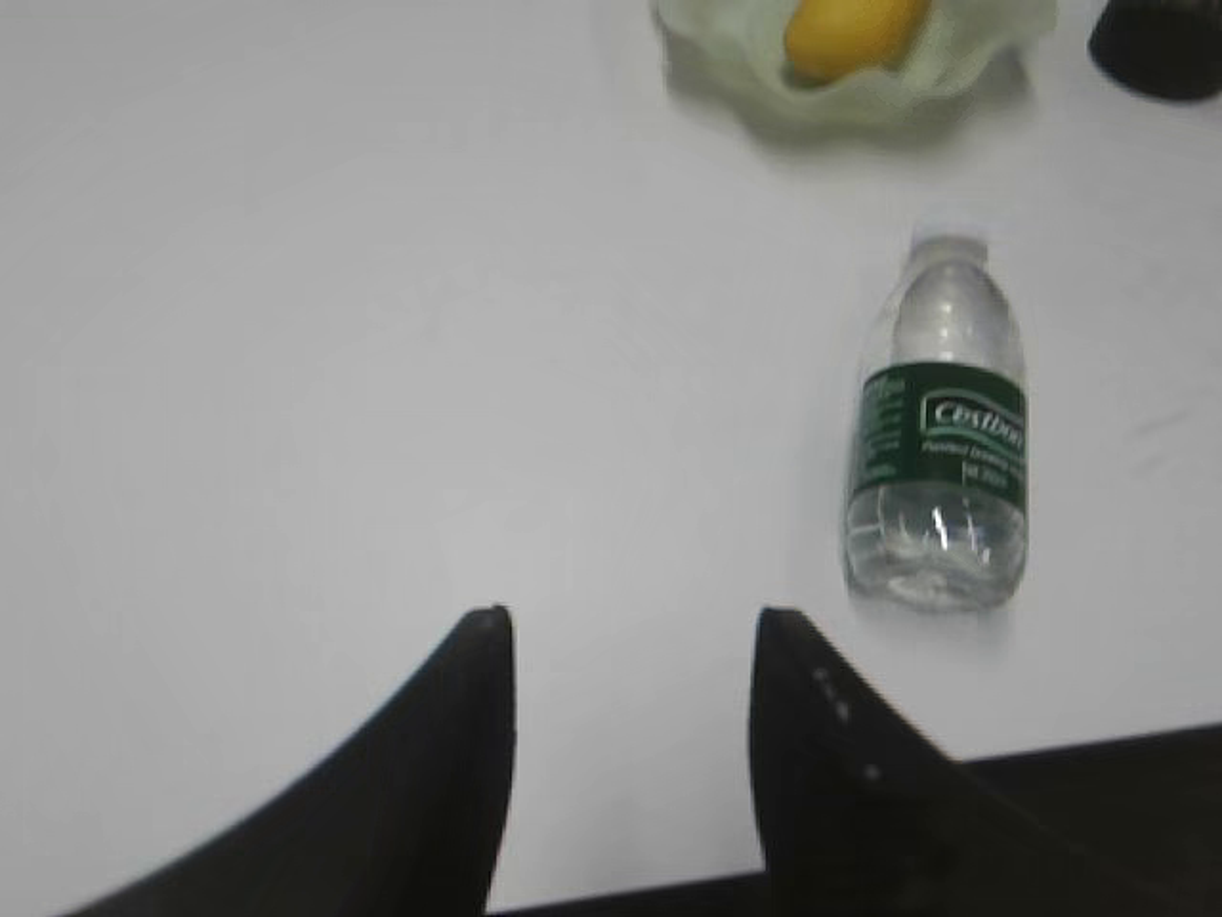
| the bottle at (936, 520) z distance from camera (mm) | 311 |
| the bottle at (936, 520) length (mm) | 153 |
